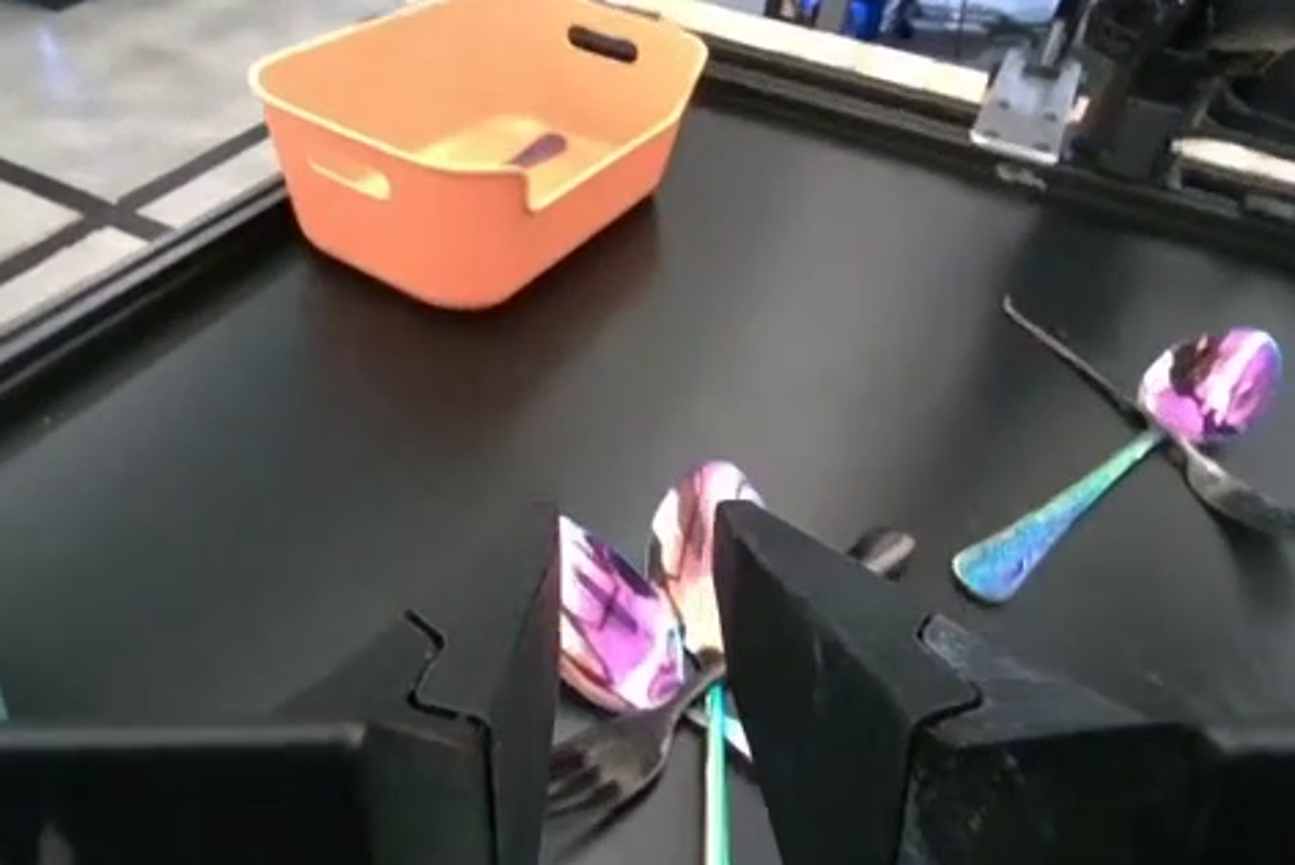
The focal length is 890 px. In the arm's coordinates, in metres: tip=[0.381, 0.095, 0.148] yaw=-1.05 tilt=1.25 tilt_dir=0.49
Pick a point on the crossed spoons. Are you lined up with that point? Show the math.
Crossed spoons: at (629, 613)
Going straight down, the gripper lands: below the picture
Error right in the picture ≈ 0.021 m
Error up in the picture ≈ 0.086 m
Picture right, in the arm's axes = (cos(yaw), sin(yaw)) = (cos(-1.05), sin(-1.05)) = (0.498, -0.867)
Picture up, in the arm's axes = (-sin(yaw), cos(yaw)) = (0.867, 0.498)
Move = error right × picture right + error up × picture up = 0.021 × (0.498, -0.867) + 0.086 × (0.867, 0.498) = (0.085, 0.025) m
Target = tip + move = (0.381, 0.095) + (0.085, 0.025) = (0.466, 0.120) m
Length of the move = √(0.085² + 0.025²) = 0.089 m
Lined up (within 0.02 m)? 0.089 ≥ 0.02, so no
